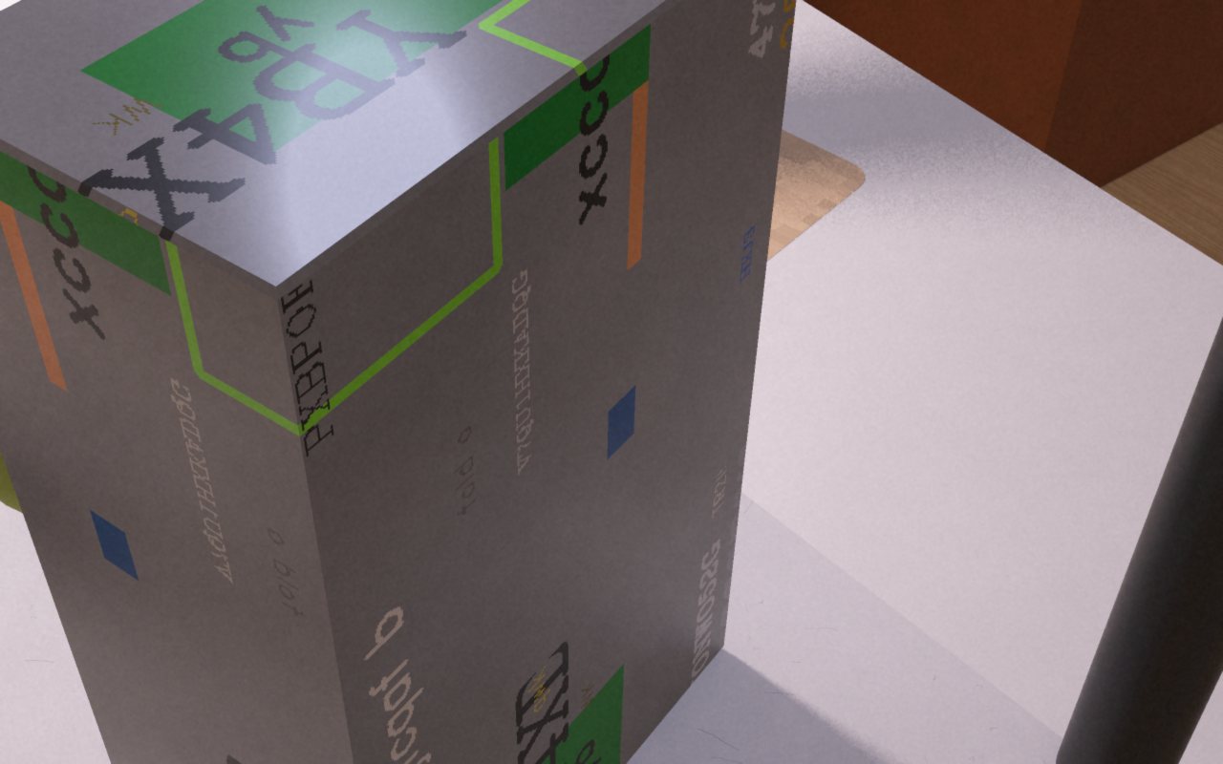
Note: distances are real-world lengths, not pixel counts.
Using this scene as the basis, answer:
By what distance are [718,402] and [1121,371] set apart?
1.920 ft

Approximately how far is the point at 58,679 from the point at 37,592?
2.3 centimetres

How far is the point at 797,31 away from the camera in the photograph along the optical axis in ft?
3.342

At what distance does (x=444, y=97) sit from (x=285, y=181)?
2.2 cm

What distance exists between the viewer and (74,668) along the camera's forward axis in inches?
12.39

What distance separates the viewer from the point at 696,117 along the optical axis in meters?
0.209

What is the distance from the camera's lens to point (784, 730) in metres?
0.308

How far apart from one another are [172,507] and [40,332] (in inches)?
1.02

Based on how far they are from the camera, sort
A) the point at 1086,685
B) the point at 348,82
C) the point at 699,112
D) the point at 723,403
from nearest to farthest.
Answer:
the point at 348,82
the point at 699,112
the point at 723,403
the point at 1086,685

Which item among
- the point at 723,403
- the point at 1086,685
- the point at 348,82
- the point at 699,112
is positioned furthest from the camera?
the point at 1086,685

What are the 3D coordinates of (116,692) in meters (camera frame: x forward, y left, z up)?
(0.248, 0.077, -0.048)

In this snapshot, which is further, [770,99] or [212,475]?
[770,99]

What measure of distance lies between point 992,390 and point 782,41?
0.588 m

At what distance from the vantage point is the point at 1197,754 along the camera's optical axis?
0.635m

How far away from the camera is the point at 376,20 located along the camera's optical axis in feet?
0.612

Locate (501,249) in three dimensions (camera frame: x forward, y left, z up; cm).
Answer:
(18.2, 1.3, 1.5)

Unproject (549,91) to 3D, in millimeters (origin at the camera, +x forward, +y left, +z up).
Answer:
(177, 7, 32)

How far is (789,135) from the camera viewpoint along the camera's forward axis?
36.85 inches

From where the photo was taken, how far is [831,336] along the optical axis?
0.810m

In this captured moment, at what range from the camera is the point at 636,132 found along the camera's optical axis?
0.648 ft

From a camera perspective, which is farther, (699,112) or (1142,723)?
(1142,723)

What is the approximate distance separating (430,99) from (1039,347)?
2.214 feet
